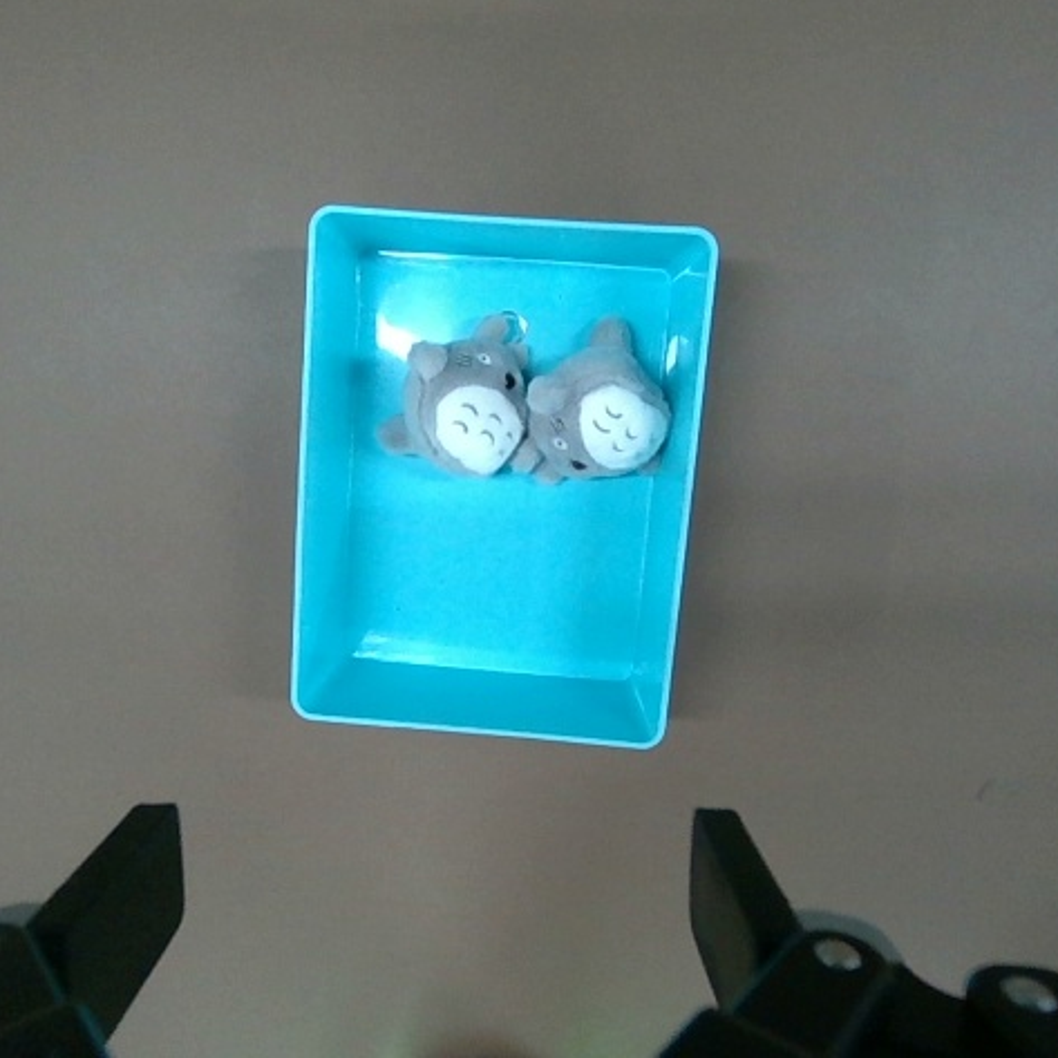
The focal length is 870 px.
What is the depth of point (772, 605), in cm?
63.8
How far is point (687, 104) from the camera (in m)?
0.585
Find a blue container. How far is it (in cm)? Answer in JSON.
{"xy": [499, 605], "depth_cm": 64.8}
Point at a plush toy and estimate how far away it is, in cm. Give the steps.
Pixel: (600, 419)
Edge pixels: (529, 405), (661, 392)
Size in the image = √((661 − 529)² + (405 − 392)²) = 133 px
True size ≈ 8.6 cm
Depth = focal length × true size / size in the image = 870 × 8.6 / 133 = 56.3 cm
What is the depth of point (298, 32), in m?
0.589
